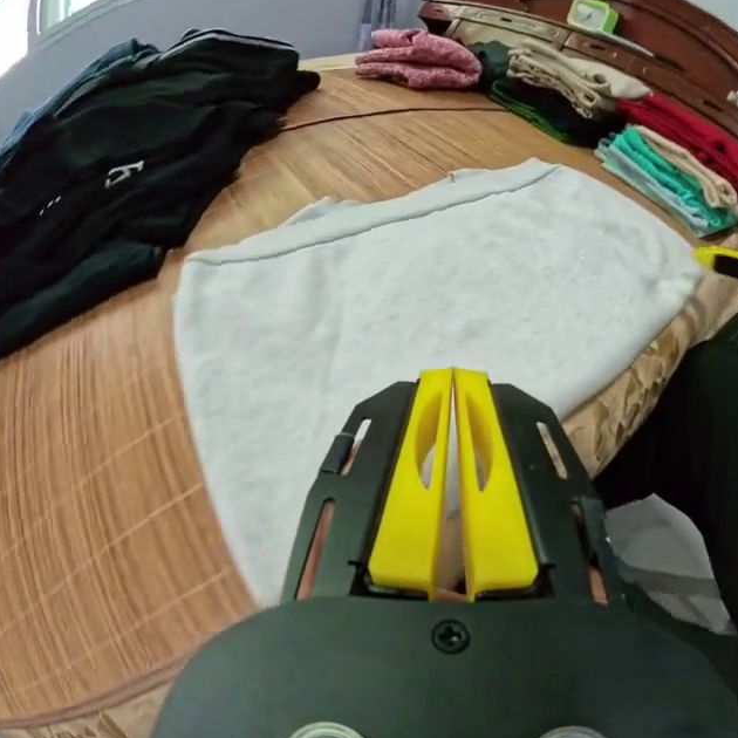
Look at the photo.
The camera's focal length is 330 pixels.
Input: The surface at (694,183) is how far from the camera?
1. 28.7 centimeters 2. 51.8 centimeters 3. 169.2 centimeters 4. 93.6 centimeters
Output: 2. 51.8 centimeters
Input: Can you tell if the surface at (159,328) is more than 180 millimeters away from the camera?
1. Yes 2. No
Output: 1. Yes
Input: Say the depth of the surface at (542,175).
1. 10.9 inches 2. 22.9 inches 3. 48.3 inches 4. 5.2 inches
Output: 2. 22.9 inches
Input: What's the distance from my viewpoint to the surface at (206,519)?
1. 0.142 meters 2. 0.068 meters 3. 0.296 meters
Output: 3. 0.296 meters
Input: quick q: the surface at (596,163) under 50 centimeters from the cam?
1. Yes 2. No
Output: 2. No
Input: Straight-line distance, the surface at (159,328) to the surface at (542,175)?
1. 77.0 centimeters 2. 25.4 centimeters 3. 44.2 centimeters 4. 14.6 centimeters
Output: 1. 77.0 centimeters
